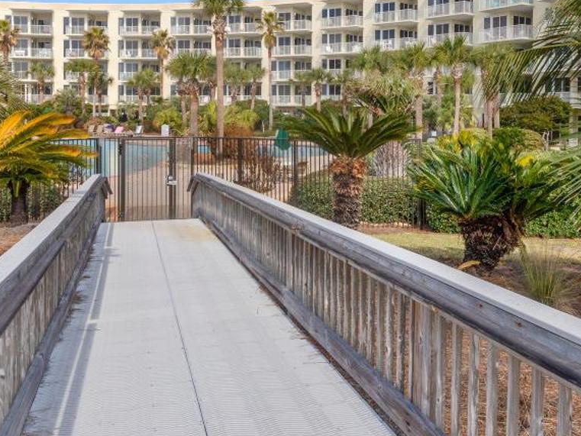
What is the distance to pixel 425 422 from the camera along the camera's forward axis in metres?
3.38

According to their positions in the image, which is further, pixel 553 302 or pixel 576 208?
pixel 576 208

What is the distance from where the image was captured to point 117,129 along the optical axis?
181 ft

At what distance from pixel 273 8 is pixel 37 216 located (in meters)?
59.6

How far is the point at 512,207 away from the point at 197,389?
6019mm

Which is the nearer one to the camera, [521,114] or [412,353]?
[412,353]

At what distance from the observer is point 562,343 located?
2246 millimetres

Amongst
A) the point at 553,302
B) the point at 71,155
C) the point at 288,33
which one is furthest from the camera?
the point at 288,33

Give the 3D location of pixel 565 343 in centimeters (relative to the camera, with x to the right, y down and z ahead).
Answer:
(77, 35, 223)

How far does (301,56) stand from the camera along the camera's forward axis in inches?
2832

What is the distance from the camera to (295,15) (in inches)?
2847

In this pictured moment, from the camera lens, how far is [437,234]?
15.6 meters

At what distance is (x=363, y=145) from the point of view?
1137 cm

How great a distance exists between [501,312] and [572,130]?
4.09m

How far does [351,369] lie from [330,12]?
67090mm

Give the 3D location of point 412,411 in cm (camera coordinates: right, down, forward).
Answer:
(54, 82, 351)

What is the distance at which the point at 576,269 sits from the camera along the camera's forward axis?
1052 centimetres

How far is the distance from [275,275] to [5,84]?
45.3 ft

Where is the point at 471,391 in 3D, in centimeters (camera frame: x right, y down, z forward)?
(67, 62, 296)

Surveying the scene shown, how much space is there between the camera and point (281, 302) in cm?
631

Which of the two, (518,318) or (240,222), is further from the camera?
(240,222)

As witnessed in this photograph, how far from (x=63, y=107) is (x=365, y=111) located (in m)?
50.8

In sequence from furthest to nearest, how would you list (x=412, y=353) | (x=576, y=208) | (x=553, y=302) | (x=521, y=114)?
1. (x=521, y=114)
2. (x=576, y=208)
3. (x=553, y=302)
4. (x=412, y=353)
